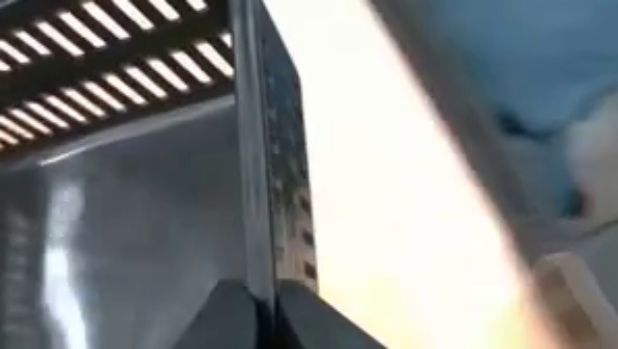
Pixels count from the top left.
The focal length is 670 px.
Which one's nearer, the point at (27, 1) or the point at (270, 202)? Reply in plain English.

That's the point at (270, 202).

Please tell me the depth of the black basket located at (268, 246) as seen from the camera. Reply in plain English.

That's 103 millimetres.

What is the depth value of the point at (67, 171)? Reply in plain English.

About 192 millimetres from the camera.

